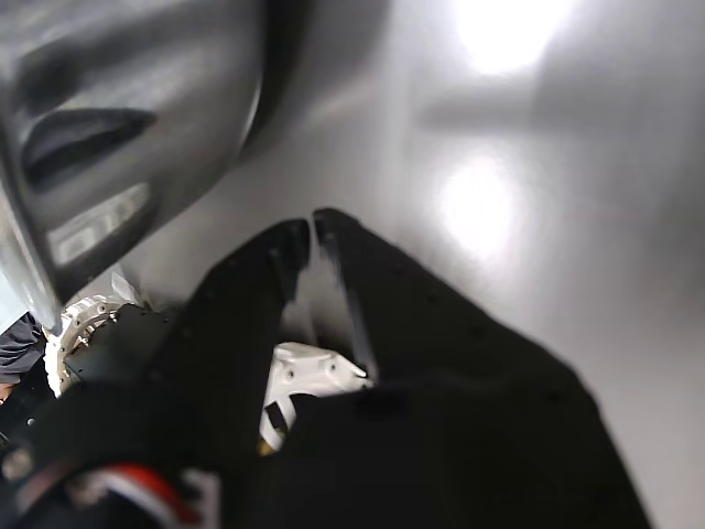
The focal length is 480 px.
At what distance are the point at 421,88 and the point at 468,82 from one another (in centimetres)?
1.6

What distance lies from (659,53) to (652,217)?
0.152 feet

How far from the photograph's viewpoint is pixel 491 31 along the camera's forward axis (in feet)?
0.346

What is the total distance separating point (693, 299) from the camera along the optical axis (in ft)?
0.351

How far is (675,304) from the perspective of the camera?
0.369ft

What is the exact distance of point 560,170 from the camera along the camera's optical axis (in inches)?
4.62

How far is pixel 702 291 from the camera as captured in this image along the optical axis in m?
0.104

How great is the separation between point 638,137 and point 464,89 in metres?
0.051

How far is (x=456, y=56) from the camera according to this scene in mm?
116

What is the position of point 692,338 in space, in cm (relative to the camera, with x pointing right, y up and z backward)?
(11.1, -2.3, -11.3)

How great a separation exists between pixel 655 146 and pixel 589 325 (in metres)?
0.065

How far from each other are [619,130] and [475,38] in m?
0.045

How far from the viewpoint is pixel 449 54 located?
117mm

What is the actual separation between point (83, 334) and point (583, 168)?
1.144ft

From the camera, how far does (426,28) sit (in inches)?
4.50

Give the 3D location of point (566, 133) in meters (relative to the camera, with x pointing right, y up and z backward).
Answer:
(0.060, 0.036, -0.110)

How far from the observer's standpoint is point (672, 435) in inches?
5.21

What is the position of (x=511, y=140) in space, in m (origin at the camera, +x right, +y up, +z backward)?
(0.047, 0.035, -0.122)
